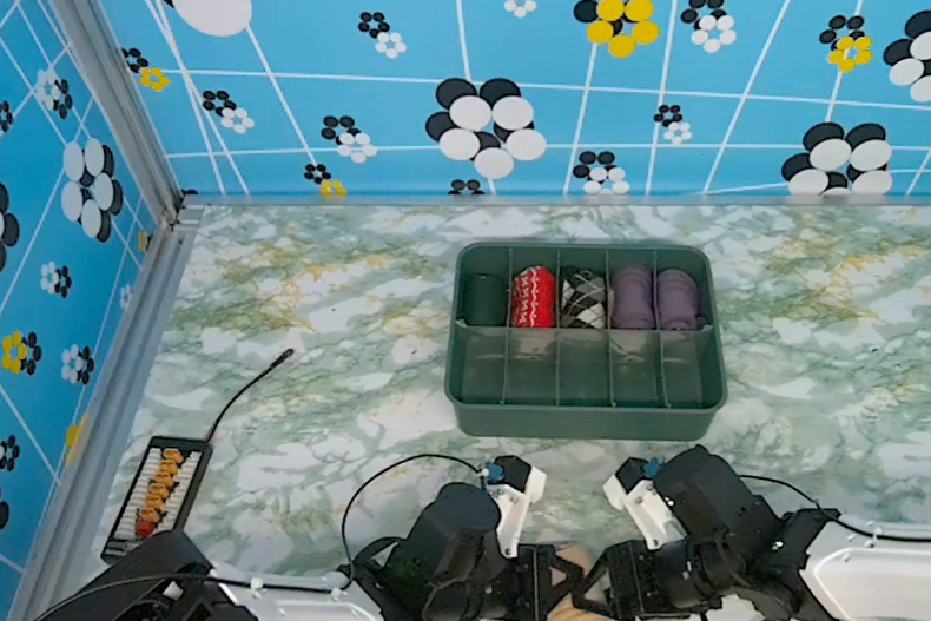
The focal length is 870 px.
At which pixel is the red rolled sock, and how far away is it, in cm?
(535, 289), 104.8 cm
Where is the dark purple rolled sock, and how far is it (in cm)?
(677, 289), 104.6 cm
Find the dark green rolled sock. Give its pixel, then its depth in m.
(486, 296), 1.050 m
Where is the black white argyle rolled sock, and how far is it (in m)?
(582, 291), 1.044 m
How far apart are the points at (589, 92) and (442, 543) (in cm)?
65.8
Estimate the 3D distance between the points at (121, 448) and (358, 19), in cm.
57.4
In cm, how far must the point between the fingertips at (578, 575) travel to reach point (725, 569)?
21.2
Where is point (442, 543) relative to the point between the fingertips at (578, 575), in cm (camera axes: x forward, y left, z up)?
-17.9, 11.7, 8.6
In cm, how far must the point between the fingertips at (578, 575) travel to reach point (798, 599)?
26.2
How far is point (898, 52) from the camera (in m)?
1.087
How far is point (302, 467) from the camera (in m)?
0.972
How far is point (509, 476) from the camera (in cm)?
81.7
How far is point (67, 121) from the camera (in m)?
1.024
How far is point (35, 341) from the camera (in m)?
0.957
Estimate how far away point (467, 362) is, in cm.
104.6
